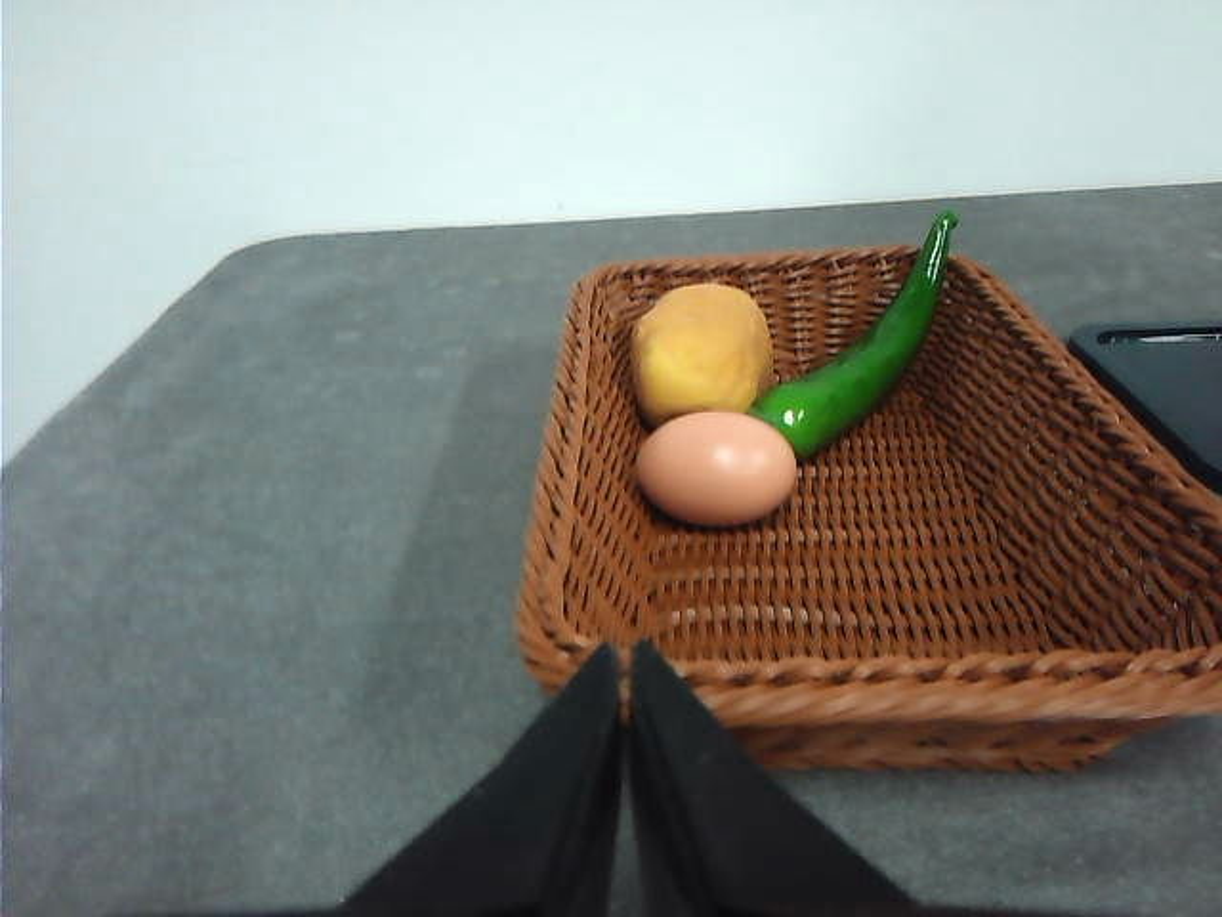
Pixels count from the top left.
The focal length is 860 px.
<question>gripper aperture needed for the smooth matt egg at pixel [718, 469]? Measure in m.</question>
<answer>Something like 0.059 metres.</answer>
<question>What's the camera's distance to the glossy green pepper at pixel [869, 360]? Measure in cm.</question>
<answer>Somewhere near 38.1 centimetres.</answer>
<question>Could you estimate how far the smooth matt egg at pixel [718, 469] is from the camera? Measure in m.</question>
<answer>The smooth matt egg at pixel [718, 469] sits about 0.309 metres away.</answer>
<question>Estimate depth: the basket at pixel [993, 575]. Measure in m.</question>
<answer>Approximately 0.305 metres.</answer>
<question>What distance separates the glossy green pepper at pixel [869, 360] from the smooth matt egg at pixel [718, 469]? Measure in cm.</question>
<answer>Somewhere around 11.3 centimetres.</answer>
